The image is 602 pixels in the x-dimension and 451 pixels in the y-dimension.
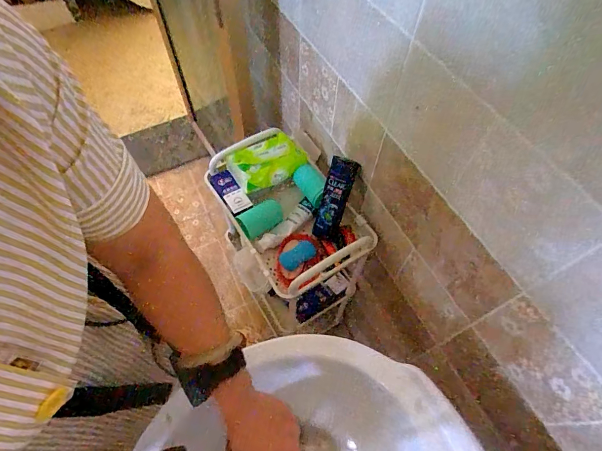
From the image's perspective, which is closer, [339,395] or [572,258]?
[572,258]

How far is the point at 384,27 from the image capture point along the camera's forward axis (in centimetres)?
51.6

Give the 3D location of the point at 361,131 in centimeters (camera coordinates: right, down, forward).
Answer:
(11.5, -18.3, 69.3)

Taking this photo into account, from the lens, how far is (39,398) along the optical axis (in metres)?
0.239

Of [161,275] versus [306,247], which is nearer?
[161,275]

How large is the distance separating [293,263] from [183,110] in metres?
1.472

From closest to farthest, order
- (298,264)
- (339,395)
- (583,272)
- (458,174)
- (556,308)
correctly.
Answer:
(583,272) → (556,308) → (458,174) → (339,395) → (298,264)

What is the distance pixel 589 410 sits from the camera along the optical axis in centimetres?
43.4

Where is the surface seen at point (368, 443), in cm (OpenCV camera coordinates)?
(9.8, 32.0, 52.8)

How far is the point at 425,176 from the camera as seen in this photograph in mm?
555

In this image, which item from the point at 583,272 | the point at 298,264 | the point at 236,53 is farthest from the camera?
the point at 236,53

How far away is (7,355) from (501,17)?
58.9 centimetres

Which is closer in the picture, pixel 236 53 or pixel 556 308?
pixel 556 308

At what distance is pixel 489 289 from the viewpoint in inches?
20.28

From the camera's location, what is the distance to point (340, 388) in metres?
0.546

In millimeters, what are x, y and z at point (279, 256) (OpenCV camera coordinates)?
(-48, 67, 768)

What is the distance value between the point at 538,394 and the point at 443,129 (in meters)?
0.386

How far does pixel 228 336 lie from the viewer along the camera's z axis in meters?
0.410

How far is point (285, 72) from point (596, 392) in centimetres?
82.3

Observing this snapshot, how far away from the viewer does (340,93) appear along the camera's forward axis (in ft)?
2.312

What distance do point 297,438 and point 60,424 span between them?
0.259 meters

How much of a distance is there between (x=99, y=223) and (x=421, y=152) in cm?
44.9

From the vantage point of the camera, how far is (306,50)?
2.468ft
